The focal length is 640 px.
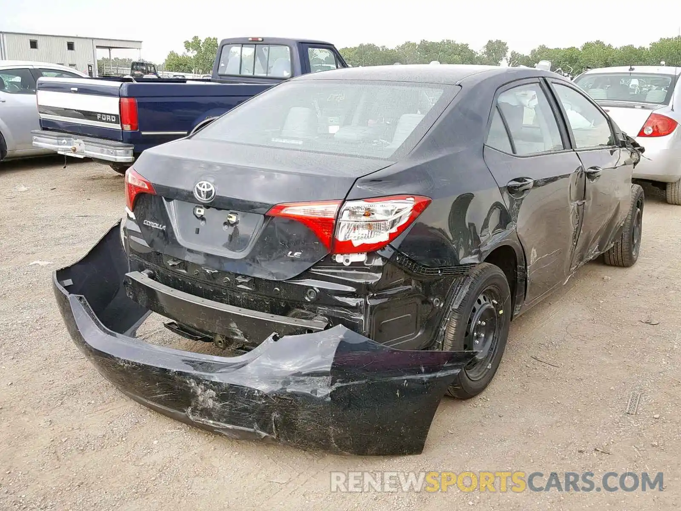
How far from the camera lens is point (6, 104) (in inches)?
370

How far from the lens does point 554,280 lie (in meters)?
4.01

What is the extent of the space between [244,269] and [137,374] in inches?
25.0

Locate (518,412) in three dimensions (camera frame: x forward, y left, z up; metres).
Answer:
(3.25, -0.91, -0.80)

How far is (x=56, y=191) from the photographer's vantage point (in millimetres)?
8430

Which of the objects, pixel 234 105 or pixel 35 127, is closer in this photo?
pixel 234 105

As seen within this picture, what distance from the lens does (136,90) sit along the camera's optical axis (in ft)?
22.9

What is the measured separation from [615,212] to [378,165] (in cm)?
278

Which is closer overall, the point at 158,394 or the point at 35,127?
the point at 158,394

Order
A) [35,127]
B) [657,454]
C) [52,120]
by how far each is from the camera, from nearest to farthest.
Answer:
[657,454], [52,120], [35,127]

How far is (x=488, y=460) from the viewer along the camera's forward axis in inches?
112

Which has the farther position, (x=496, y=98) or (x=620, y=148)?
(x=620, y=148)

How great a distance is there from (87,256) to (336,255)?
1704 millimetres

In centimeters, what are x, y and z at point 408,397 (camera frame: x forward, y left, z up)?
(256, -27, -57)

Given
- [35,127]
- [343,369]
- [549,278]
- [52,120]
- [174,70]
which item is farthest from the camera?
[174,70]

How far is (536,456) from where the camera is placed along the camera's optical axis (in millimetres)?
2871

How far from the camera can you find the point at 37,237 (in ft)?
20.4

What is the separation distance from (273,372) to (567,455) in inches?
56.0

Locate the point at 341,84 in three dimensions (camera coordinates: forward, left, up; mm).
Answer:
(3598, -6, 960)

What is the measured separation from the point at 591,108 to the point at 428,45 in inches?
1107

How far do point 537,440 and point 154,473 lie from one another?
174 centimetres

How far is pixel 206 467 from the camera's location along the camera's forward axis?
109 inches

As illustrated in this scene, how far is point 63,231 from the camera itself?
641cm
